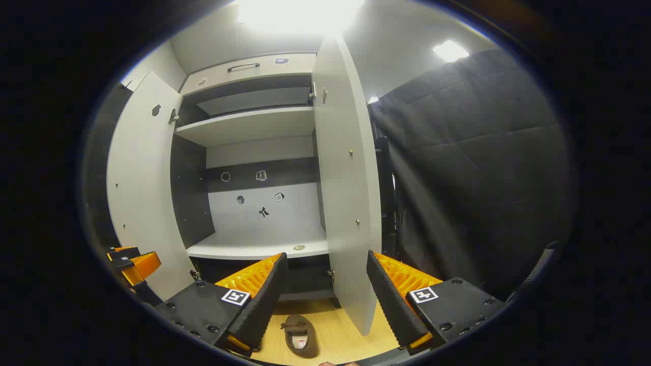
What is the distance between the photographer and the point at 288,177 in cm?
67.5

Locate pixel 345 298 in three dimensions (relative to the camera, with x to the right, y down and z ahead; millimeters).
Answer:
(44, 287, 286)

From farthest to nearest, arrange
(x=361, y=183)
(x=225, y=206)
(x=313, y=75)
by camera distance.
(x=225, y=206) > (x=313, y=75) > (x=361, y=183)

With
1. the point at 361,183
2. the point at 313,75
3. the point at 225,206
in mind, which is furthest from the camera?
the point at 225,206

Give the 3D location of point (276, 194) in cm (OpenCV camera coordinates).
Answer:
(-21.1, 3.7, 66.2)

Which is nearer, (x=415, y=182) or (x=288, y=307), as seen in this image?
(x=288, y=307)

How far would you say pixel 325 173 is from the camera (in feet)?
1.157

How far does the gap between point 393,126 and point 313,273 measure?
3.823 ft

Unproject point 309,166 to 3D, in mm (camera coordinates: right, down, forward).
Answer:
(-71, -97, 696)

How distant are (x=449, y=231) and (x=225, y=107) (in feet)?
4.433

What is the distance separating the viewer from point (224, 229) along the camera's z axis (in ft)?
1.986

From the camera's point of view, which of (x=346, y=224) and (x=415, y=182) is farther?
(x=415, y=182)

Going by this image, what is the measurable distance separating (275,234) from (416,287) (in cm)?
60.0

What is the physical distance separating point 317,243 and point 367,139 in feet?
1.332

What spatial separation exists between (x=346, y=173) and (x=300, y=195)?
48.8 cm

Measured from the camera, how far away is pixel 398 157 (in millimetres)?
1073

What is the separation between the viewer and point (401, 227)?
1.094m

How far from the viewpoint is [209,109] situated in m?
0.502

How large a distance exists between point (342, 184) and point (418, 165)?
0.882 m

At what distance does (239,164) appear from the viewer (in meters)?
0.629

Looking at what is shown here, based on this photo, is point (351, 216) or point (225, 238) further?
point (225, 238)

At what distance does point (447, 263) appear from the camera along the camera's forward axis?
0.659 metres

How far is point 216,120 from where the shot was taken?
38.6 centimetres
